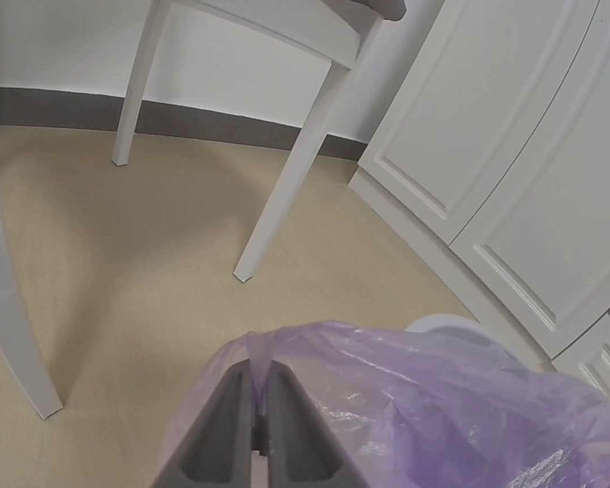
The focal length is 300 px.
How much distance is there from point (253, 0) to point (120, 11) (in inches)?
23.51

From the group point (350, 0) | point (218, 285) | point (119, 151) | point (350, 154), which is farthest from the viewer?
point (350, 154)

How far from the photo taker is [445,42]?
0.701 metres

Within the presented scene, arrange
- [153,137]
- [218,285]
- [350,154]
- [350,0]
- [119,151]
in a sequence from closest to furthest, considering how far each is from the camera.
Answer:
[350,0]
[218,285]
[119,151]
[153,137]
[350,154]

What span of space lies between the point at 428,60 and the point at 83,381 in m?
1.035

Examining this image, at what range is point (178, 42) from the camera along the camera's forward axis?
1.843 feet

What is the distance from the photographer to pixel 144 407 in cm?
26.9

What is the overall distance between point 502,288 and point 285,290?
1.860 ft

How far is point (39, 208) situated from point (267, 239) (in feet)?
1.245

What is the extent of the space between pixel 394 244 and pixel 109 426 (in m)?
0.792

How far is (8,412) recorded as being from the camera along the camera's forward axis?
7.03 inches

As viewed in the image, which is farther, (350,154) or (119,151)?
(350,154)

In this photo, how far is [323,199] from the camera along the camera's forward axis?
2.822ft

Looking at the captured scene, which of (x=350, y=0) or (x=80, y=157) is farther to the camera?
(x=80, y=157)

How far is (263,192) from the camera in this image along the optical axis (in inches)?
28.66

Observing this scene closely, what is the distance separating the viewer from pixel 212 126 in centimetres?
78.3

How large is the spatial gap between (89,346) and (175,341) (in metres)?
0.106

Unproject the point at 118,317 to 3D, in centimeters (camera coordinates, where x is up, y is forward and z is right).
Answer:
(-9.8, 32.3, -23.1)

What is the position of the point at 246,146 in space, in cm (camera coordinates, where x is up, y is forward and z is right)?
(31.4, 90.4, -18.4)

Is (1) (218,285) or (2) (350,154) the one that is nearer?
(1) (218,285)

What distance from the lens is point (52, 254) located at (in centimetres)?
32.2

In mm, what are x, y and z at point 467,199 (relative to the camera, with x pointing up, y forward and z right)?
(108, 744, 434)

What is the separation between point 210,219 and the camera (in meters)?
0.552
